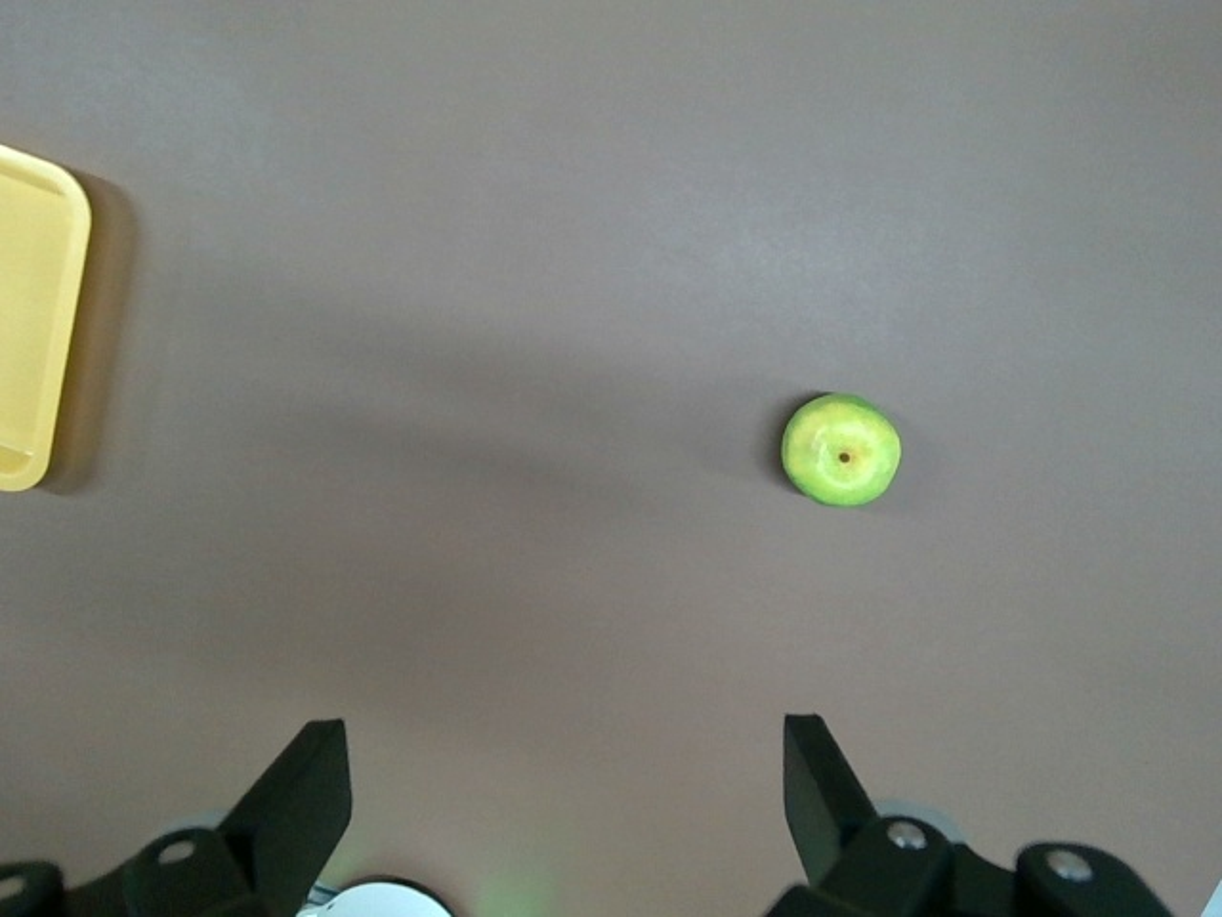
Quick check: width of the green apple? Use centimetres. 8.1 centimeters.
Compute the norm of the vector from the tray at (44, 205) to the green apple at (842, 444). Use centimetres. 63.3 centimeters.
